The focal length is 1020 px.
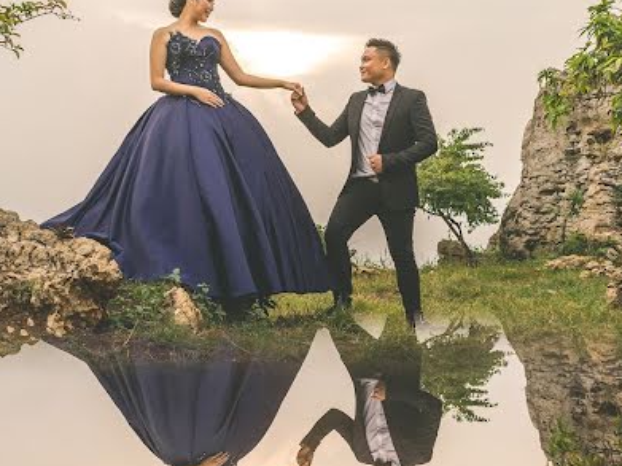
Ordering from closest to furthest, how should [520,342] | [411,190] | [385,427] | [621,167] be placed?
[385,427] → [520,342] → [411,190] → [621,167]

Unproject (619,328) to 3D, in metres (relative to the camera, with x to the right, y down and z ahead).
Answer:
(3.00, 0.94, 10.16)

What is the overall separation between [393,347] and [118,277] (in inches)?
116

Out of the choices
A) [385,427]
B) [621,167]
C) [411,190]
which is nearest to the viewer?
[385,427]

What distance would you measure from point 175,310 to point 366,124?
3.24 metres

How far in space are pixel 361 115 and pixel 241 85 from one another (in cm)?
149

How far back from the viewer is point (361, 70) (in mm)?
11660

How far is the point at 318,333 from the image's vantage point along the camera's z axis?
33.4 ft

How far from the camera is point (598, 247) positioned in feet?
66.7

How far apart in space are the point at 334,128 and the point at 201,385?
17.5ft

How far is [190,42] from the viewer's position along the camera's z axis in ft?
37.3

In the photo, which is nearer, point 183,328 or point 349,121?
point 183,328

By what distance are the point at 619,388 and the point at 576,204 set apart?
15.2 m

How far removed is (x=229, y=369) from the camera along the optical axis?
25.7ft

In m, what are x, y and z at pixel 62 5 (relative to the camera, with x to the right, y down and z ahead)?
(-3.52, -3.23, 14.30)

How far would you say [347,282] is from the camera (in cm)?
1200

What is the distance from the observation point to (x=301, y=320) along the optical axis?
11127mm

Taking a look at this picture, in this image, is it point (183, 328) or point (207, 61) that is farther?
point (207, 61)

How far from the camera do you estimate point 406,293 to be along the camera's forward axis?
1143cm

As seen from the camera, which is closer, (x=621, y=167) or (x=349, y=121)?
(x=349, y=121)

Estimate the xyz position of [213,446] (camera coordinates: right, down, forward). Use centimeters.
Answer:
(-51, 111, 525)

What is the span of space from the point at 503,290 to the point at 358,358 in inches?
314

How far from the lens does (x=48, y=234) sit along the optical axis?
36.9ft
